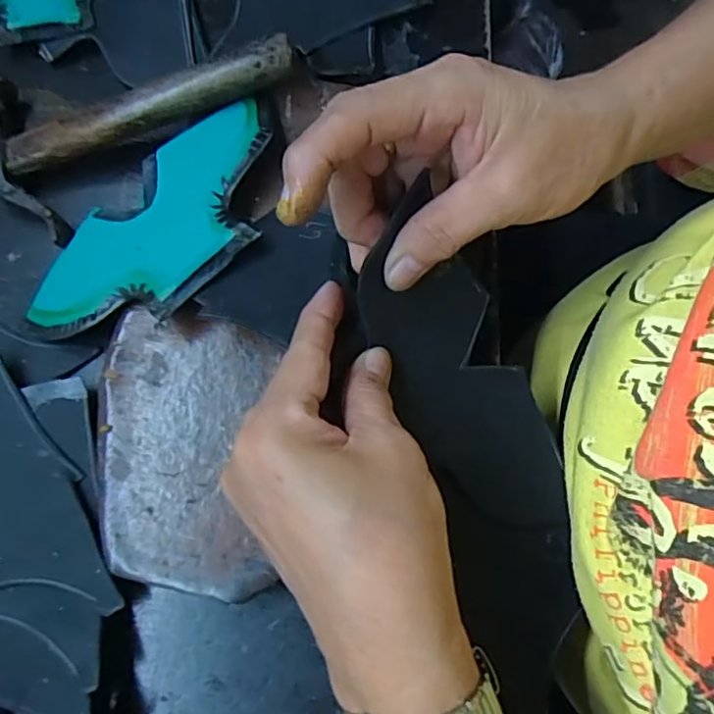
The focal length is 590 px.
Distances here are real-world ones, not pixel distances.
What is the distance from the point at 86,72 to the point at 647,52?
1.027 feet

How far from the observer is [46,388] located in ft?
0.97

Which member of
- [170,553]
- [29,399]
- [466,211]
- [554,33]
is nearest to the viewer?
[466,211]

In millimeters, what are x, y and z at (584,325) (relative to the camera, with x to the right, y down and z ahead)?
(131, -18, 338)

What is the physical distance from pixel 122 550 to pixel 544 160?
244 millimetres

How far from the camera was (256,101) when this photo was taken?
31.9 cm

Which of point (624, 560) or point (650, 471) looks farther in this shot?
point (624, 560)

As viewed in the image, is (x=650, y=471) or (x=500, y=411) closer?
(x=650, y=471)

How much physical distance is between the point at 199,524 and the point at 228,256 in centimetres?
12.6

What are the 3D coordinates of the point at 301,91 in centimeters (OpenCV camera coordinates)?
(-3.1, -14.8, 32.8)

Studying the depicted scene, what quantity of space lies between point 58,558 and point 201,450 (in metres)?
0.08

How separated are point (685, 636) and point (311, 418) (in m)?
0.14

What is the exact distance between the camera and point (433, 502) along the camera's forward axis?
0.20 metres

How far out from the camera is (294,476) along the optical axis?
0.627 feet

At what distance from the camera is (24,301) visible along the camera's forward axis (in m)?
0.32

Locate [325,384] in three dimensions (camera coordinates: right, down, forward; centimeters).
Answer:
(-1.2, 1.1, 22.0)

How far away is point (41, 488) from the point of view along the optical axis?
0.28m

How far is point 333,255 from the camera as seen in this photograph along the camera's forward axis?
279 mm

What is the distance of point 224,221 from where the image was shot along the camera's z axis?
0.945 feet

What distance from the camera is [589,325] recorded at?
0.34 m

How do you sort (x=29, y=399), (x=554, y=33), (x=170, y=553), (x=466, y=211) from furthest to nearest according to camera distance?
(x=554, y=33), (x=29, y=399), (x=170, y=553), (x=466, y=211)

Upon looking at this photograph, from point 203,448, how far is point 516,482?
0.15m

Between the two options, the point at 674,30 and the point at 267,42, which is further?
the point at 267,42
